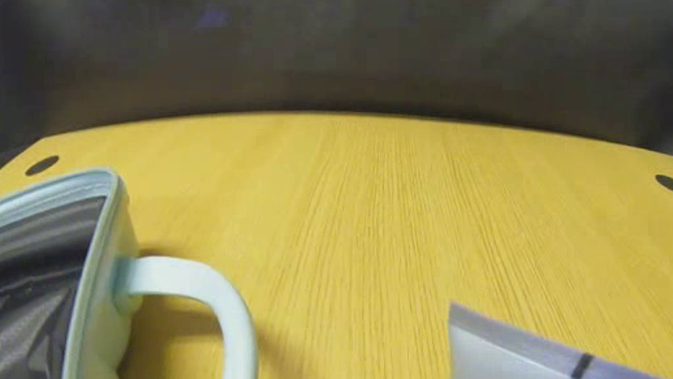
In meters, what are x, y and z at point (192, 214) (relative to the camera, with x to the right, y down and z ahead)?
(-0.116, 0.015, 0.320)

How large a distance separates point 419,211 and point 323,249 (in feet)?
0.285

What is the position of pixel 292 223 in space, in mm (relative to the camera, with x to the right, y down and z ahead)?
(-32, 26, 300)

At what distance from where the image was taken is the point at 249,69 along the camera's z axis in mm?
527

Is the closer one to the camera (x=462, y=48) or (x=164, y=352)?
(x=164, y=352)

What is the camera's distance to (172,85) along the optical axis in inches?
21.40

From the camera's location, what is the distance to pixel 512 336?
0.055 metres

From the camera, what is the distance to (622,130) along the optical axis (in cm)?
50.6

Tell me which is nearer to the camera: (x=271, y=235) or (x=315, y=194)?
(x=271, y=235)

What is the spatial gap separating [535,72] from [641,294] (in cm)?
37.9

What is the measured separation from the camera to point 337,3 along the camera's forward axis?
0.470m

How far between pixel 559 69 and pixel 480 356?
538mm

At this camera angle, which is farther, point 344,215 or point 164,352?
point 344,215

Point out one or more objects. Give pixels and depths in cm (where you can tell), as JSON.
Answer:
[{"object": "case", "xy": [27, 339]}, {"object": "white handle", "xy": [240, 360], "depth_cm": 13.2}, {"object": "table", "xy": [431, 209], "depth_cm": 31.6}]

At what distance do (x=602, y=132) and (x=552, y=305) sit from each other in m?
0.431

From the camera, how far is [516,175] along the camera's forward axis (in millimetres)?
382

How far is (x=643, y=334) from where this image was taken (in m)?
0.180

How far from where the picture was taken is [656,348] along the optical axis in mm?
168
